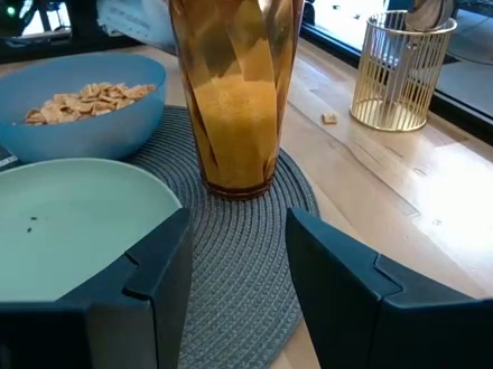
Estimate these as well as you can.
Q1. Relative to the hand, does the small blue bowl at (109, 135) fall on the left or right?
A1. left

Q2. In the wrist-mounted camera's picture, how far above or below the tool's aim does the plate at (7, 244) appear (millimetres)?
A2. down: 88 mm

Q3. would 400 mm of forward travel leave the gripper short of the small blue bowl at (109, 135)
A3. no

